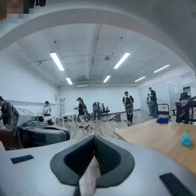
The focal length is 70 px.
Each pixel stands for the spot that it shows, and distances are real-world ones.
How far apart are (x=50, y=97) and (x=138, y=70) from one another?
288.19 inches

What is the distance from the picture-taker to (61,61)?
2.94 m

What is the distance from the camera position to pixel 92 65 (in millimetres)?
3949

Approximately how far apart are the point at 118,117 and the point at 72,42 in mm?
4185

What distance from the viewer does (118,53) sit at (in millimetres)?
3267

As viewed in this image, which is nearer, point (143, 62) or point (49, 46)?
point (49, 46)

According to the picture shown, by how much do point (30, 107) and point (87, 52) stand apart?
3537mm

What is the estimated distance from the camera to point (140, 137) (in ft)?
1.78

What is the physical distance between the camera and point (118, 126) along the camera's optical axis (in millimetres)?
2904

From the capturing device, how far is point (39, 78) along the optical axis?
9.635 ft

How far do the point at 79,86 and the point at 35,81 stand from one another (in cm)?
340.8

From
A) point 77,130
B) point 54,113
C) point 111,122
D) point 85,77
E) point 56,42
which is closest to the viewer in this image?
point 56,42

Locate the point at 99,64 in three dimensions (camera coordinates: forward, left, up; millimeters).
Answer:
(4109, -113, 2115)

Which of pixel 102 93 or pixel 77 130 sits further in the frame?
pixel 102 93

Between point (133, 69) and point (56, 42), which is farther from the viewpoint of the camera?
point (133, 69)

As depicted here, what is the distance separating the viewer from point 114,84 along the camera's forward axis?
613.7 cm

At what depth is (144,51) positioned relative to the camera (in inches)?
121.04

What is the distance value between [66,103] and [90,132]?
13.619 ft

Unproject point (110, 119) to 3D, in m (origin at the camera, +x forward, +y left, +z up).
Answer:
(4.101, -0.788, -1.339)

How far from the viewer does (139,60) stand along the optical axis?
3.92 meters

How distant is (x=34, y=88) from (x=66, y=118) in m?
3.19

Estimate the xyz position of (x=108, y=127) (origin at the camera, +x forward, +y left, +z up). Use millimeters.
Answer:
(3006, -508, -1339)

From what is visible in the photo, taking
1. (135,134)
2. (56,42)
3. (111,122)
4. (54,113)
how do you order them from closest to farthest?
(135,134) → (56,42) → (111,122) → (54,113)
